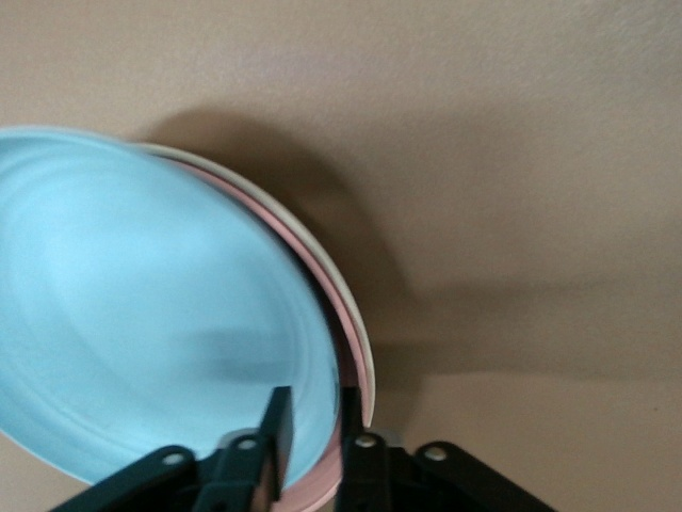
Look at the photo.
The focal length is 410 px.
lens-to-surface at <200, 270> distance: 17.6 cm
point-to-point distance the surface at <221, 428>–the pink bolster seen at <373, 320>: no pink bolster in this image
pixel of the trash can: trash can not visible
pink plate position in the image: <320, 486>
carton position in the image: no carton in this image
